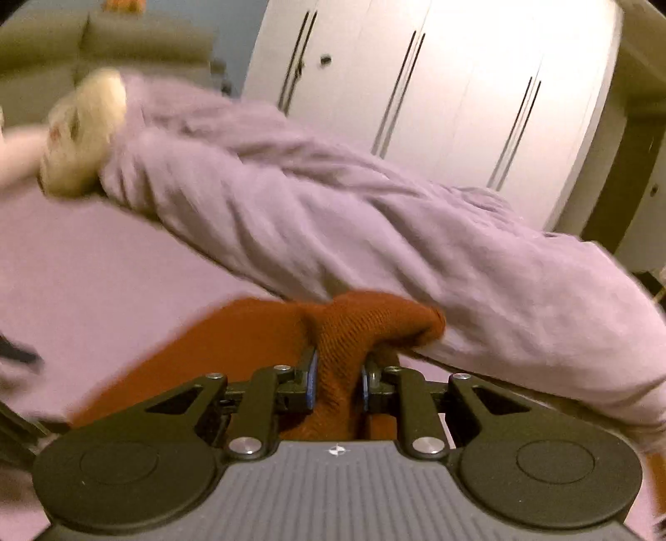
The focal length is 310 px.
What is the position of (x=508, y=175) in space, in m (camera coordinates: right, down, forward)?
(1.097, -0.685, 1.699)

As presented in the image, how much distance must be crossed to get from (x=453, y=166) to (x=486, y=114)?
0.43 m

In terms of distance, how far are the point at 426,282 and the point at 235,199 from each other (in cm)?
28.6

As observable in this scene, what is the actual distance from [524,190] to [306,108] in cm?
160.3

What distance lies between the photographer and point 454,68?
1.51 metres

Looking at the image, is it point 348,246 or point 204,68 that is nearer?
point 348,246

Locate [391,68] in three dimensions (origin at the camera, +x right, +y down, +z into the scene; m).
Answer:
(0.352, -1.396, 1.656)

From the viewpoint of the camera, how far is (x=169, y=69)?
1164 mm

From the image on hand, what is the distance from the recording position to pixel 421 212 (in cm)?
41.8

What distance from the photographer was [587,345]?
1.001ft

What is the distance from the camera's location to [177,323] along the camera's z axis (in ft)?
1.05

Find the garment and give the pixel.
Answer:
[358,329]

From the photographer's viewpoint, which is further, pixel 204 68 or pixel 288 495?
pixel 204 68

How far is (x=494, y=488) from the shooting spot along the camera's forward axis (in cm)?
4.0

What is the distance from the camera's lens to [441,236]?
387 millimetres

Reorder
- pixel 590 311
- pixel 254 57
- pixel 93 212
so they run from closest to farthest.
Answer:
pixel 590 311
pixel 93 212
pixel 254 57

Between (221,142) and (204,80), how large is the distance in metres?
1.41

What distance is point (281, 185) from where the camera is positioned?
0.44 metres
